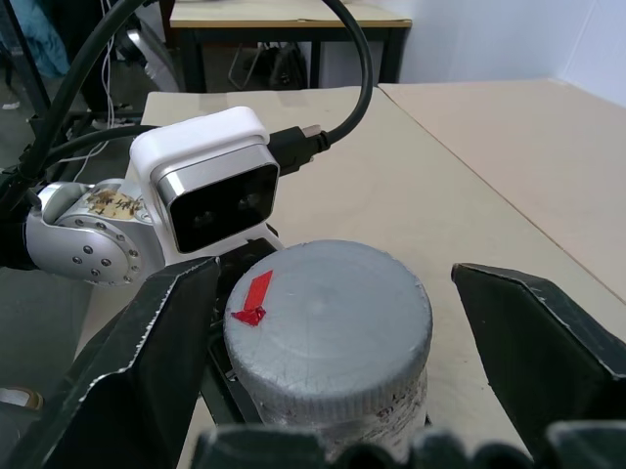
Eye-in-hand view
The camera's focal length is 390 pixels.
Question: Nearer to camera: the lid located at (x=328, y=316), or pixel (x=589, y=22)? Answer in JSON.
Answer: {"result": "lid located at (x=328, y=316)"}

